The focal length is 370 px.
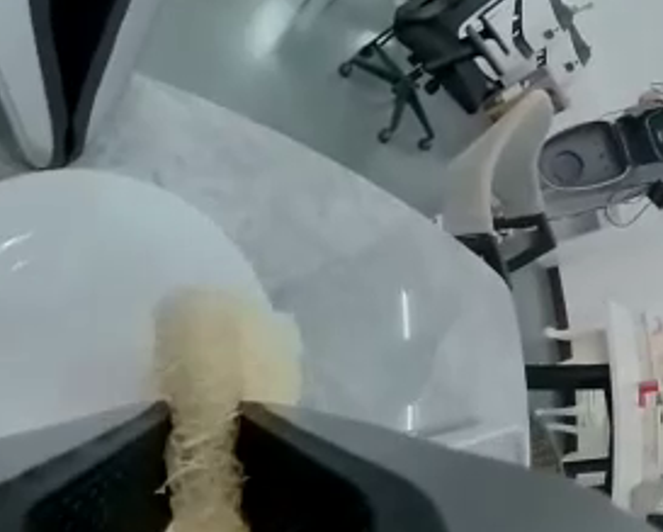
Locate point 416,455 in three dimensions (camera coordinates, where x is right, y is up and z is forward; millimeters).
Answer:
(20, -41, 80)

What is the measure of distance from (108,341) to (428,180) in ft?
6.836

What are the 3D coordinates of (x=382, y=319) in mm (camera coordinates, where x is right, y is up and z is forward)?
(32, -34, 242)

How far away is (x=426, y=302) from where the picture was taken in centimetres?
28.4

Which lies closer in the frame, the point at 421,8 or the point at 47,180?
the point at 47,180

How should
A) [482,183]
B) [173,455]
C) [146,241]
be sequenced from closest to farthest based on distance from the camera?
[173,455]
[146,241]
[482,183]

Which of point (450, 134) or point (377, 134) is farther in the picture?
point (450, 134)

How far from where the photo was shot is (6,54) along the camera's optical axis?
64 mm

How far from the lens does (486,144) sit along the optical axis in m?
0.802

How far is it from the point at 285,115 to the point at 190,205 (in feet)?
4.450

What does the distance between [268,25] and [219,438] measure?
5.976 feet

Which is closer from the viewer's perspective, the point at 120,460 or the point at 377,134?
the point at 120,460

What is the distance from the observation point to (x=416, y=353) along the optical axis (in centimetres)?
26.0

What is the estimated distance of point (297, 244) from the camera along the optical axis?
8.02 inches

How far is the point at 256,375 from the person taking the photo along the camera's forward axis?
12.5 cm

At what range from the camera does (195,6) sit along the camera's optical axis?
3.971ft

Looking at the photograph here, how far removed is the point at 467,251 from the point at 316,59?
5.370 ft

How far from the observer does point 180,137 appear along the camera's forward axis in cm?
16.4

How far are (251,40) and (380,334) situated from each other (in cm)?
155.9

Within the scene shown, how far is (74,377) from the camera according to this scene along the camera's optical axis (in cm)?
10.9

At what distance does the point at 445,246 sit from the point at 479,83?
182.2 centimetres

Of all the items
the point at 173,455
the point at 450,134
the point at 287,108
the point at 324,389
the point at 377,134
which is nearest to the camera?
the point at 173,455

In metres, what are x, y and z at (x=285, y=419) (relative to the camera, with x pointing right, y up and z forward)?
(-0.011, -0.043, 0.102)
